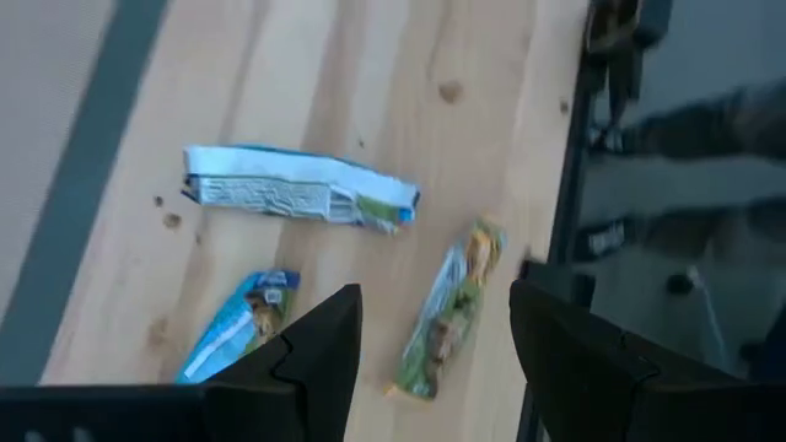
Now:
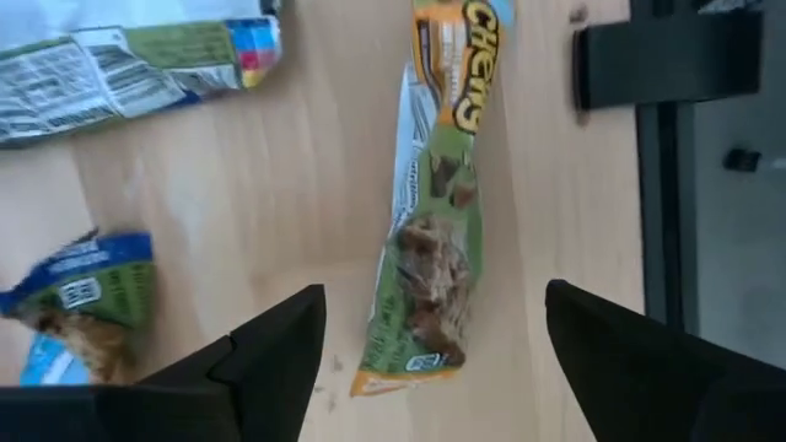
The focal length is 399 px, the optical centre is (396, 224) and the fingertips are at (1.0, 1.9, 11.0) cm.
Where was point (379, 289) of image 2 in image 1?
[414, 341]
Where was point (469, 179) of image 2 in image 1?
[474, 306]
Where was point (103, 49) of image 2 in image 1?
[339, 193]
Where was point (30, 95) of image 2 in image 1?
[297, 199]
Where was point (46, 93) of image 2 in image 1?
[304, 201]
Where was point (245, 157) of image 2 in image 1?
[366, 258]
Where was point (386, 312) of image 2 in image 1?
[414, 355]
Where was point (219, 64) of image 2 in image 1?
[388, 220]
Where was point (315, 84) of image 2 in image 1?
[412, 238]
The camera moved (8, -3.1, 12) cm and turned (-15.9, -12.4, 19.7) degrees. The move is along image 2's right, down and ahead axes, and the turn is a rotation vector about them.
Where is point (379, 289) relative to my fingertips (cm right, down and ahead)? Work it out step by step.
Same point in image 1: (414, 341)
Lens distortion: small
Corrected for the turn = (414, 341) rotated by (15.9, 12.4, -19.7) degrees = (519, 203)
Shift in x = 519 - 379 = 140 px
Pixels from centre = 519 - 396 = 123 px
Depth = (focal length · move right - pixels from centre · move ahead) / shift = (399 · 8 - 123 · 12) / 140 = (3192 - 1476) / 140 = 1716 / 140 = 12.3 cm
Right of the camera = (x - centre x) · depth / focal length = (379 - 396) · 12.3 / 399 = -0.5 cm
Down from the camera = (y - centre y) · depth / focal length = (289 - 224) · 12.3 / 399 = 2.0 cm
Offset = (right, down, depth) - fingertips = (-0.5, 2.0, 12.3) - (1.0, 1.9, 11.0) = (-1.5, 0.1, 1.3) cm
Between the fingers? maybe
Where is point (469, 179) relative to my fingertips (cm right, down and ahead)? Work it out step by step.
Same point in image 1: (474, 306)
Lens distortion: small
Corrected for the turn = (474, 306) rotated by (15.9, 12.4, -19.7) degrees = (573, 149)
Shift in x = 573 - 469 = 104 px
Pixels from centre = 573 - 396 = 177 px
Depth = (focal length · move right - pixels from centre · move ahead) / shift = (399 · 8 - 177 · 12) / 104 = (3192 - 2124) / 104 = 1068 / 104 = 10.3 cm
Right of the camera = (x - centre x) · depth / focal length = (469 - 396) · 10.3 / 399 = 1.9 cm
Down from the camera = (y - centre y) · depth / focal length = (179 - 224) · 10.3 / 399 = -1.2 cm
Offset = (right, down, depth) - fingertips = (1.9, -1.2, 10.3) - (1.0, 1.9, 11.0) = (0.9, -3.1, -0.7) cm
Between the fingers? no
